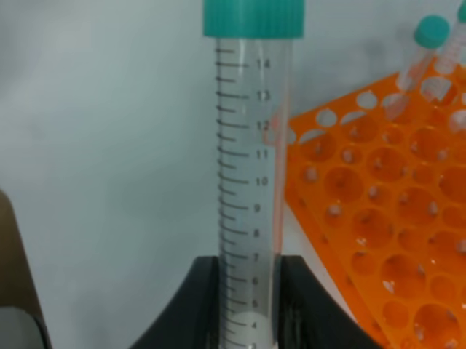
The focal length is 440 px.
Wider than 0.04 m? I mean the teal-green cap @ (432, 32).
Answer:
No.
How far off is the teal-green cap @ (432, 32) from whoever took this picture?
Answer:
29.8 cm.
